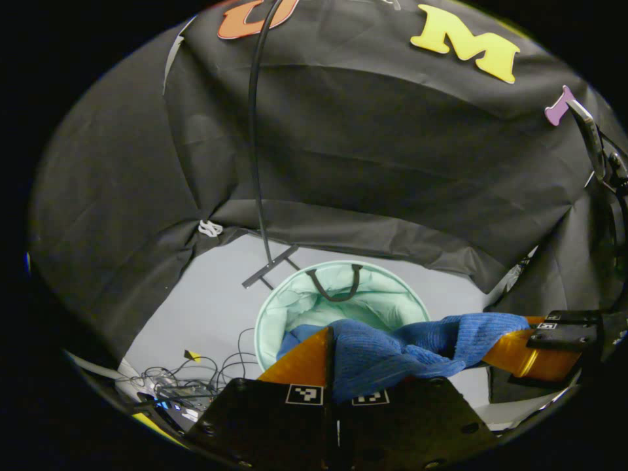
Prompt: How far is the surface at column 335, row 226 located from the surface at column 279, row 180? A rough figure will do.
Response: Around 30 cm.

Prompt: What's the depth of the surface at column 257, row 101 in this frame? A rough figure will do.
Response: Around 48 cm.

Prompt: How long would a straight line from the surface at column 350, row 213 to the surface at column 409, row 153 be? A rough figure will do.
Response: Around 35 cm.

